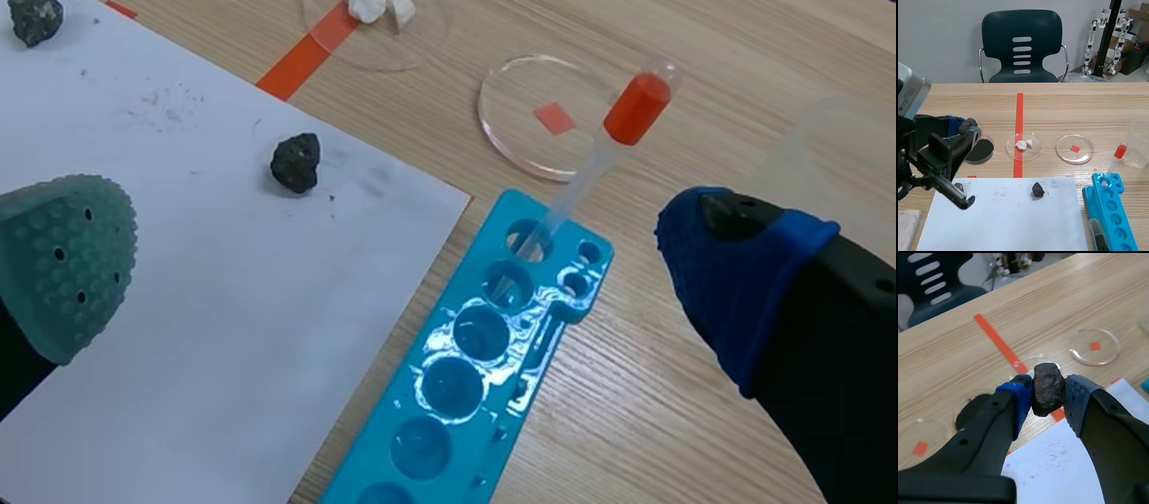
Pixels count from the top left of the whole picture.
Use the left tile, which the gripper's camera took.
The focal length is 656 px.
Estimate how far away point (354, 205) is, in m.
0.329
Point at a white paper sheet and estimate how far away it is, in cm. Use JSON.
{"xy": [167, 229], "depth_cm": 30.2}
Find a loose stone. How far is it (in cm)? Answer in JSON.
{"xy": [32, 13], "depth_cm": 33.2}
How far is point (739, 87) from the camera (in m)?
0.444
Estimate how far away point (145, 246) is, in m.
0.294
